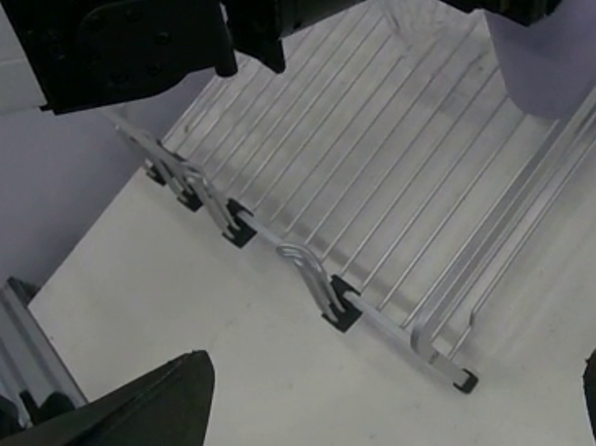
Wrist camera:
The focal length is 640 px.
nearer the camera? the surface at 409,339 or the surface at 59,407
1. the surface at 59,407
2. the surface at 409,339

2. the surface at 409,339

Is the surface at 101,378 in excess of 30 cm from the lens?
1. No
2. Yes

2. Yes

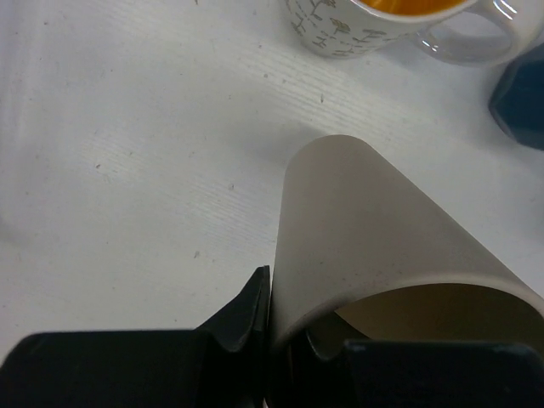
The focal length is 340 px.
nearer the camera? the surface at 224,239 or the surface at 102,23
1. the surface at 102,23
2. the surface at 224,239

1. the surface at 102,23

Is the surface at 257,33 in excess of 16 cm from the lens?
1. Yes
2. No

1. Yes

